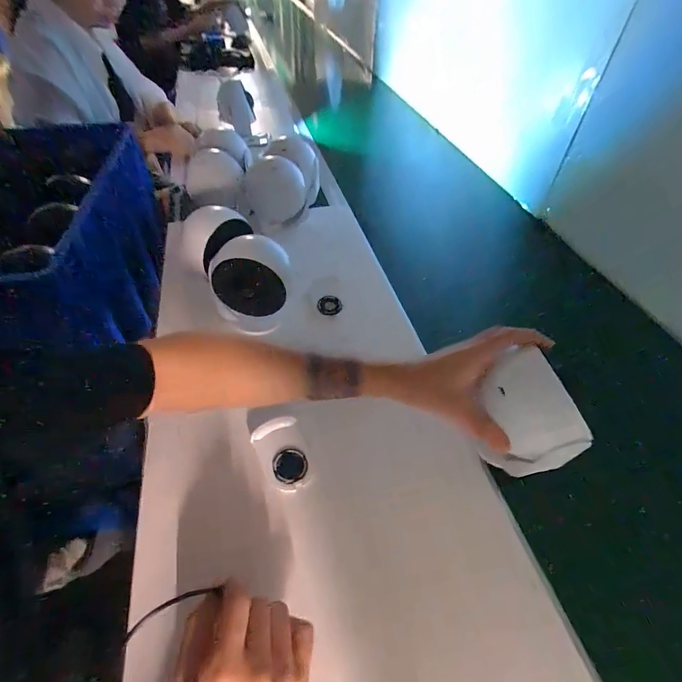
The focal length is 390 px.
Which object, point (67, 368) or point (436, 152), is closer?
point (67, 368)

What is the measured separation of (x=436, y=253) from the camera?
4.184 ft

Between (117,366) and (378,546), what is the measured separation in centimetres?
36.8

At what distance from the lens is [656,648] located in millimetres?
608

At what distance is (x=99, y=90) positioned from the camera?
0.771 metres

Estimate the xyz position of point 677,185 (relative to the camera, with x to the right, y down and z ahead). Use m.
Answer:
(0.726, -0.336, 0.836)

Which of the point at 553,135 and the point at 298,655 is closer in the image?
the point at 298,655

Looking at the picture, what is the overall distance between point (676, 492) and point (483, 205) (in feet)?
2.811

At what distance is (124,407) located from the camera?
346 millimetres

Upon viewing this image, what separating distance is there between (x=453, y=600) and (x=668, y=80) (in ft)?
3.210

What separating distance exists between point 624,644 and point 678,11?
1.054 m

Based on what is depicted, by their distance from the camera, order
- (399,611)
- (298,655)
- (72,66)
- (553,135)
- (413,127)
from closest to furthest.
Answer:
(298,655), (399,611), (72,66), (553,135), (413,127)

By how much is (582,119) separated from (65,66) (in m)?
1.036

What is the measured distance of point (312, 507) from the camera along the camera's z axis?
49.1cm

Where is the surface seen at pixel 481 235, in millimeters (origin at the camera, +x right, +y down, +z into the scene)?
(432, -323, 1185)

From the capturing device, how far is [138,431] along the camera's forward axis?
0.359 meters

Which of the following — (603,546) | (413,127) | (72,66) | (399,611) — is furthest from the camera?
(413,127)

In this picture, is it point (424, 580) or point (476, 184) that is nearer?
point (424, 580)

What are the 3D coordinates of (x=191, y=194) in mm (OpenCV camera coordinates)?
(-324, -318, 839)

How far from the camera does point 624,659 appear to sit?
0.633 m

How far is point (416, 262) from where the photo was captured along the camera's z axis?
1.336 metres

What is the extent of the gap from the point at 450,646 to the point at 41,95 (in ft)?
4.031

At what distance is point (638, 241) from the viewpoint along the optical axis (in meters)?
0.908
